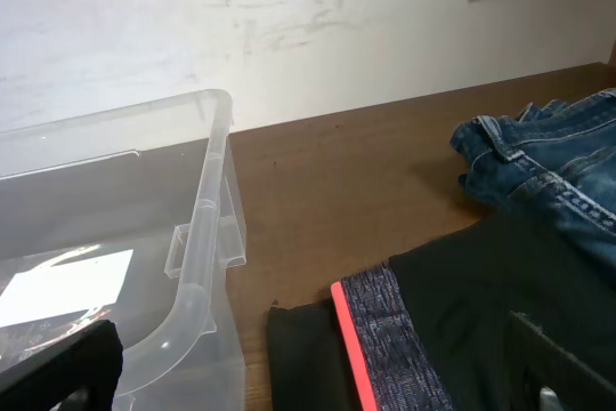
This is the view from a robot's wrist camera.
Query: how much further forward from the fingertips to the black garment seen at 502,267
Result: 127 millimeters from the fingertips.
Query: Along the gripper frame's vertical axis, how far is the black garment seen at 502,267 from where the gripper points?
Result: The gripper's vertical error to the black garment seen at 502,267, expressed in its own frame, is 64 millimeters down.
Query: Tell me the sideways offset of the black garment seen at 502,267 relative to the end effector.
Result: For the black garment seen at 502,267: 132 millimeters right.
